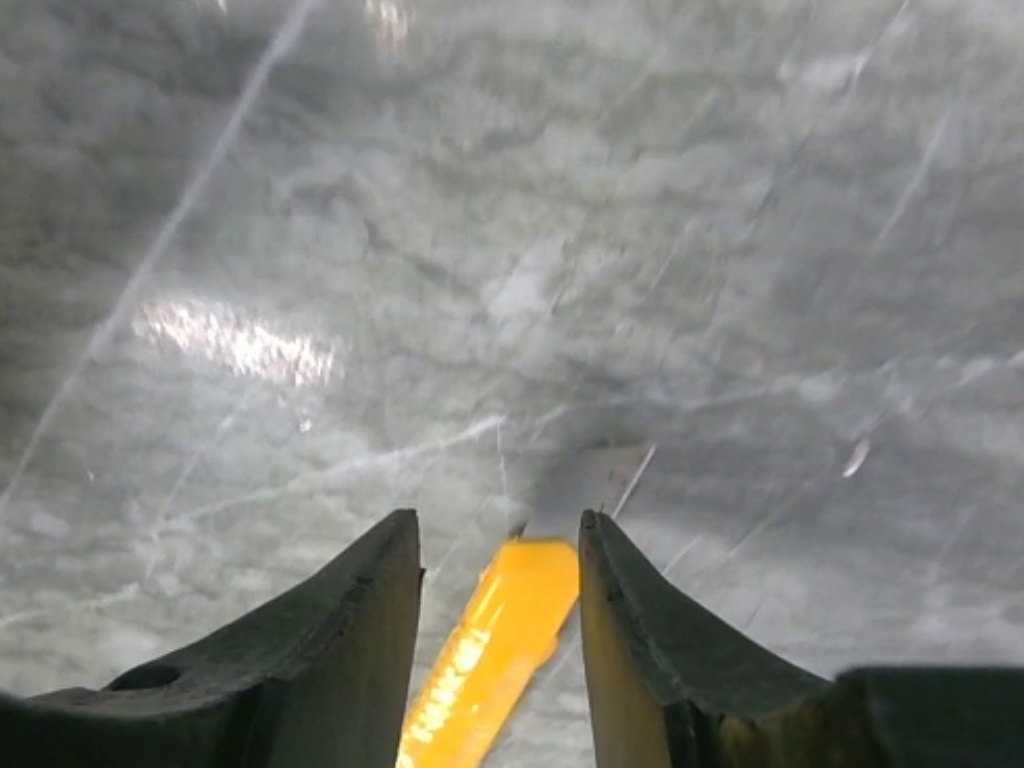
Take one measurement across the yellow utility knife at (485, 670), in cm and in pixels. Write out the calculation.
True size ≈ 2.2 cm
Endpoints: (443, 650), (523, 689)
Apparent size = sqrt((523 - 443)^2 + (689 - 650)^2) = 89 px
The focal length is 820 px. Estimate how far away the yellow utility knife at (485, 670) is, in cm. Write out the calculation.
Distance = focal length * true size / apparent size = 820 * 2.2 / 89 = 20.3 cm
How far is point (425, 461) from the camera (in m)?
0.20
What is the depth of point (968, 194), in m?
0.17
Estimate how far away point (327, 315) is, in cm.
18.4
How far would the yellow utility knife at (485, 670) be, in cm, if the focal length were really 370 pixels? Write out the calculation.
Distance = focal length * true size / apparent size = 370 * 2.2 / 89 = 9.1 cm
